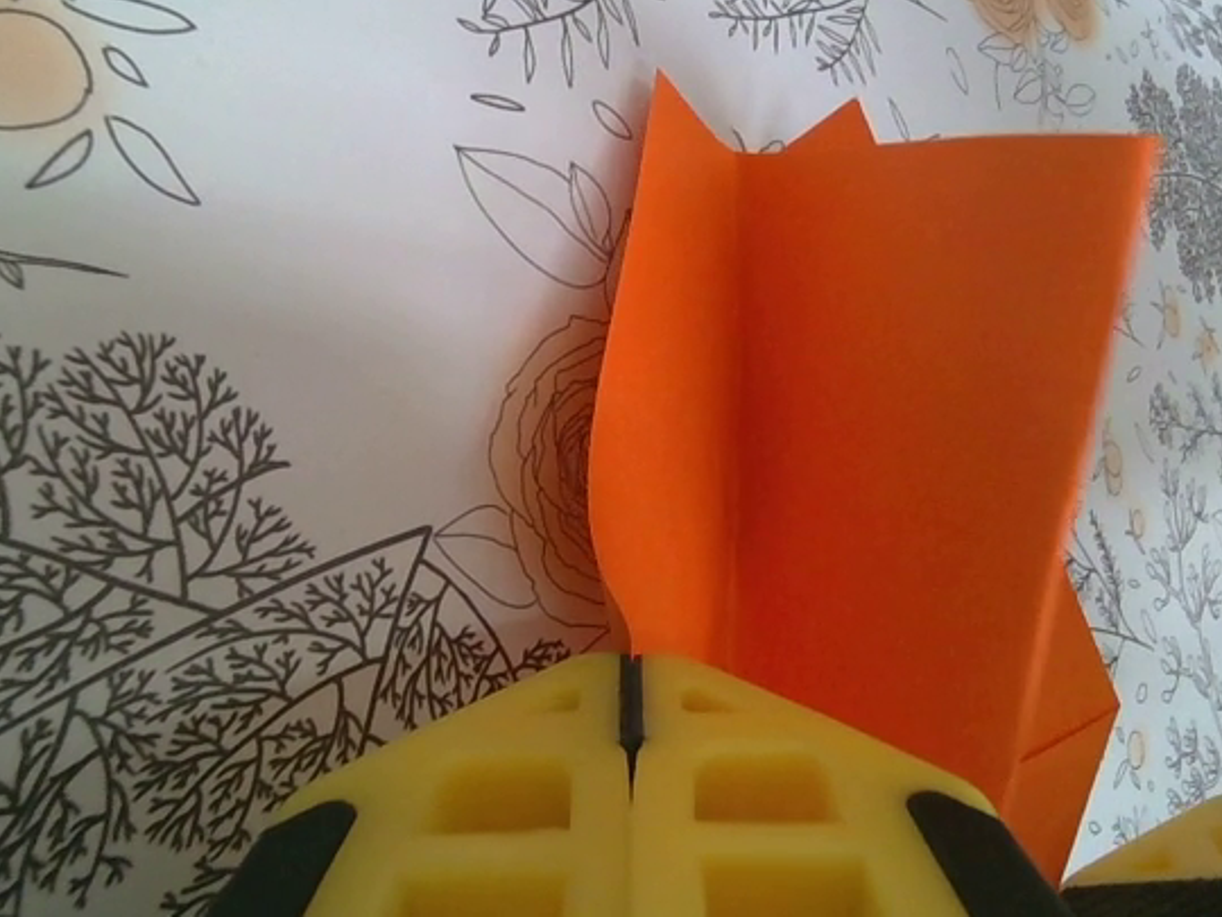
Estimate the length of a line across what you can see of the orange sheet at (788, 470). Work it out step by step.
Actual size ≈ 5.8 cm
Opposite edges: (594, 447), (1070, 504)
Size in pixels = √((1070 - 594)² + (504 - 447)²) = 479 px
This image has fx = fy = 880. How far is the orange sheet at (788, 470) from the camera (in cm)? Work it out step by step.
Distance from the camera = focal length · actual size / size in pixels = 880 · 5.8 / 479 = 10.7 cm
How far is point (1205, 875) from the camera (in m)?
0.110
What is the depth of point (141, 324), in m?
0.083
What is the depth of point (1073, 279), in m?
0.100
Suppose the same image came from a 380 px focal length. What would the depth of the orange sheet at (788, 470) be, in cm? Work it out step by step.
Distance from the camera = focal length · actual size / size in pixels = 380 · 5.8 / 479 = 4.6 cm
